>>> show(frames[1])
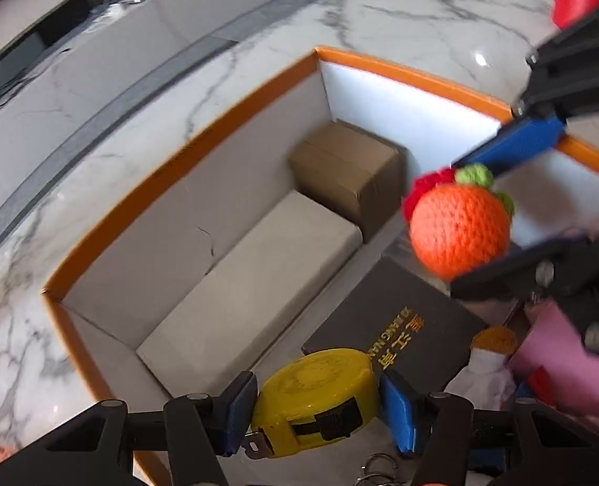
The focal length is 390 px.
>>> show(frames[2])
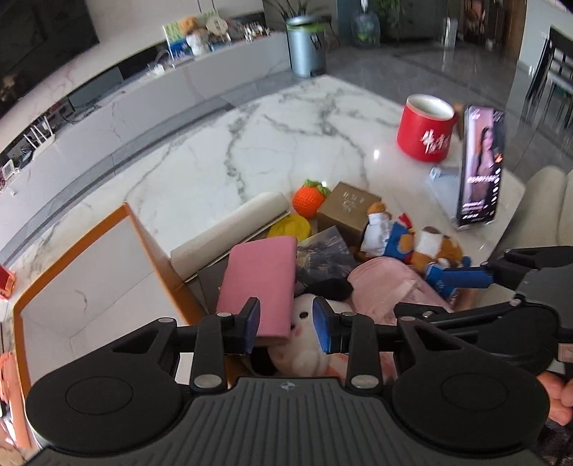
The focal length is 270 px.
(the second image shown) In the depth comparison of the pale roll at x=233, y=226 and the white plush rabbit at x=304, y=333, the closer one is the white plush rabbit.
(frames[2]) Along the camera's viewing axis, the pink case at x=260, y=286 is 228 millimeters out.
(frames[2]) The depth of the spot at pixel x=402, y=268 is 237 millimeters.
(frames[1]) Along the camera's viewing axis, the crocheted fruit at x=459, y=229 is 135 millimeters out.
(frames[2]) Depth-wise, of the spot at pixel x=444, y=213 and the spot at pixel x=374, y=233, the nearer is the spot at pixel x=374, y=233.
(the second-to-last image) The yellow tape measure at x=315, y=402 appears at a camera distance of 125 millimeters.
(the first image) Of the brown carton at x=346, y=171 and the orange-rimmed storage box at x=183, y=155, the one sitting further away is the brown carton.
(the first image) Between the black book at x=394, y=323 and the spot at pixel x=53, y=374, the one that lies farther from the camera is the spot at pixel x=53, y=374.
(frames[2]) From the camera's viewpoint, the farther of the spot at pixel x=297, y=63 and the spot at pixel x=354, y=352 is the spot at pixel x=297, y=63.
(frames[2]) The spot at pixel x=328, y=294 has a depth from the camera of 230 millimeters.
